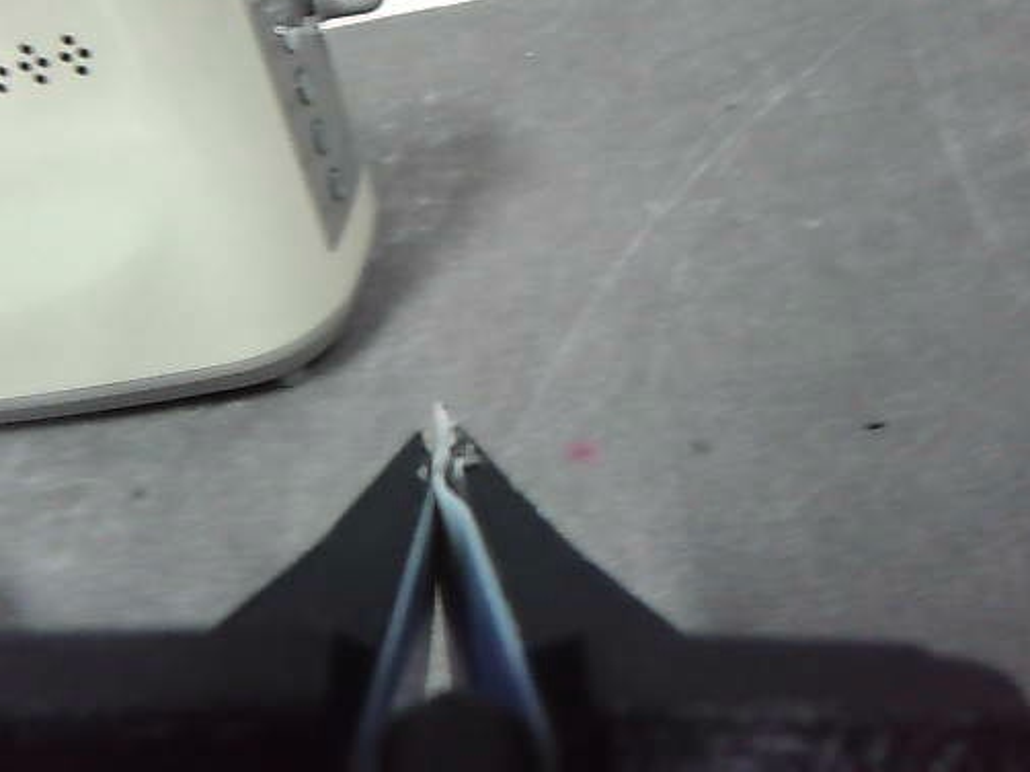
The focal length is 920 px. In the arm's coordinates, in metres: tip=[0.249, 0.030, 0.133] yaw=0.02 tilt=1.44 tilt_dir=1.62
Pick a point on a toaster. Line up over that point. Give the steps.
Toaster: pixel (58, 155)
Spot straight below the gripper: below the picture
Gap right in the picture ~ -0.125 m
Gap up in the picture ~ 0.177 m
Picture right, in the arm's axes = (cos(yaw), sin(yaw)) = (cos(0.02), sin(0.02)) = (1.000, 0.020)
Picture up, in the arm's axes = (-sin(yaw), cos(yaw)) = (-0.020, 1.000)
Move = gap right * picture right + gap up * picture up = -0.125 * (1.000, 0.020) + 0.177 * (-0.020, 1.000) = (-0.129, 0.174) m
Target = tip + move = (0.249, 0.030) + (-0.129, 0.174) = (0.120, 0.204) m
Distance to move = sqrt((-0.129)**2 + 0.174**2) = 0.217 m
Already lined up (within 0.02 m)? 0.217 >= 0.02, so no
